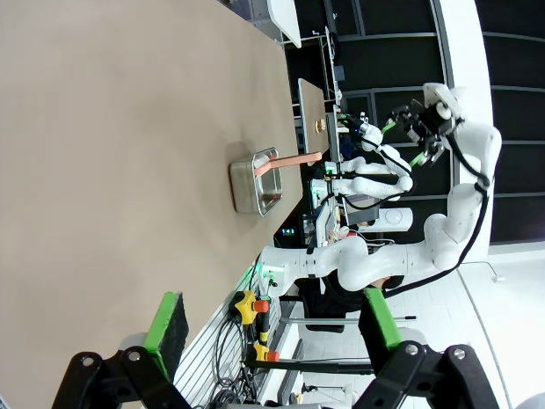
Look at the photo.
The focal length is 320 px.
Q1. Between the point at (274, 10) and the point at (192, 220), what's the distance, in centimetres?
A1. 98 centimeters

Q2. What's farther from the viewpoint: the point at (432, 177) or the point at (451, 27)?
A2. the point at (432, 177)

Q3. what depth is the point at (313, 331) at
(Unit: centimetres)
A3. 296 centimeters

